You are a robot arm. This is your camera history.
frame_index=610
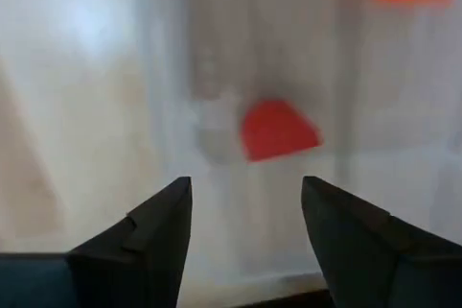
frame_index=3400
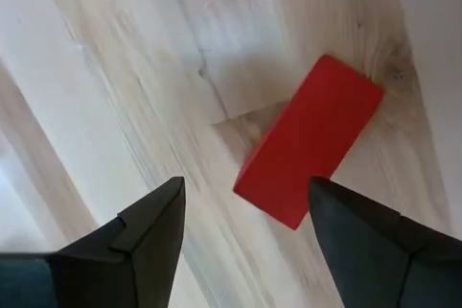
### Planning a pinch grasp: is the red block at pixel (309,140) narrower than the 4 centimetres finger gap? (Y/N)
Y

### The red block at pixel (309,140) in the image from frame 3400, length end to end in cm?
6.4

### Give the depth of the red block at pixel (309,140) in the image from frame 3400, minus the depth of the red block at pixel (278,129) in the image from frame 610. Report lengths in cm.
-7.1

